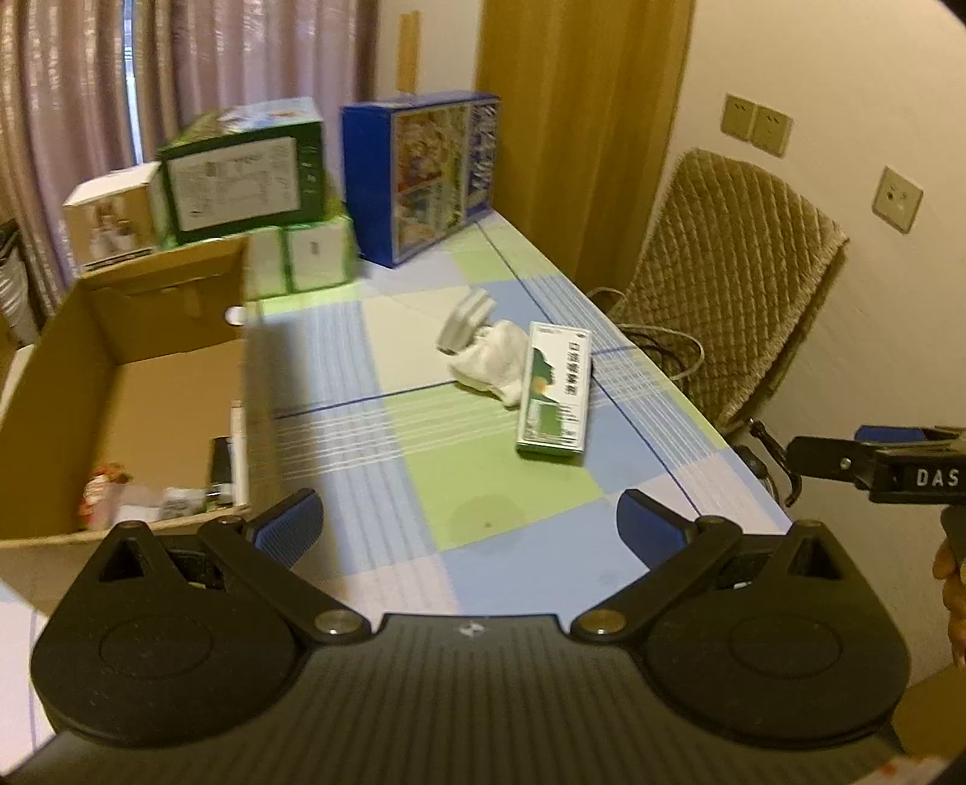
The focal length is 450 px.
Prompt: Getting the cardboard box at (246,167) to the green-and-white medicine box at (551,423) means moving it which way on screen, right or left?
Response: Right.

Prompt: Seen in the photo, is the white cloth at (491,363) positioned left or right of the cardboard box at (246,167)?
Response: Right.

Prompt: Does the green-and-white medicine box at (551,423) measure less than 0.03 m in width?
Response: No.

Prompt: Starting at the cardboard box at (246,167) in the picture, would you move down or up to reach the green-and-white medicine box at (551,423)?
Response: Down.

